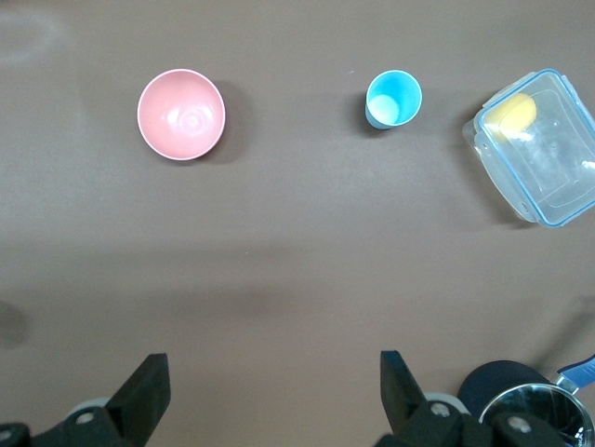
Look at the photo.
The camera's distance to pixel <111, 196> comes out to 59.9 cm.
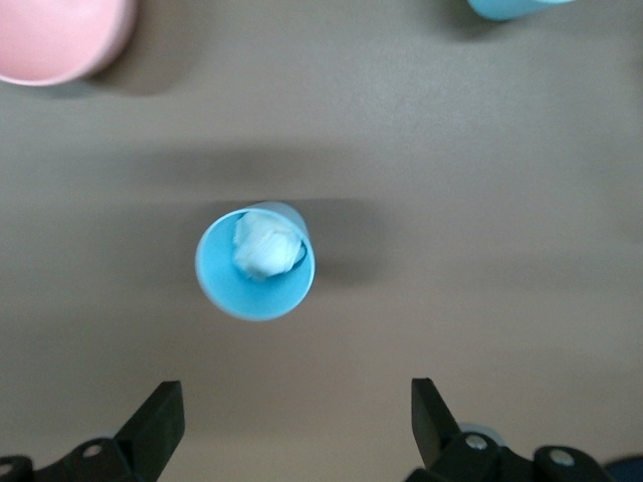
The camera's distance to pixel <139, 215> comes out to 32.7 cm.
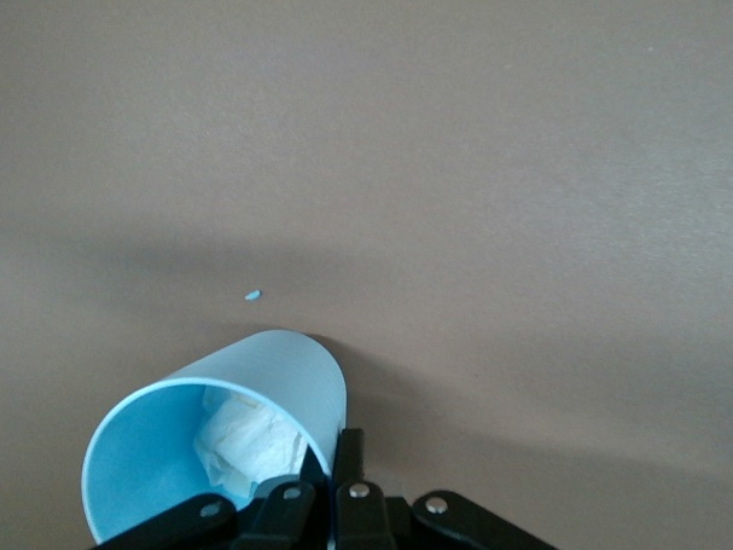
The camera's distance to pixel <649, 524> comes out to 19.5 cm.
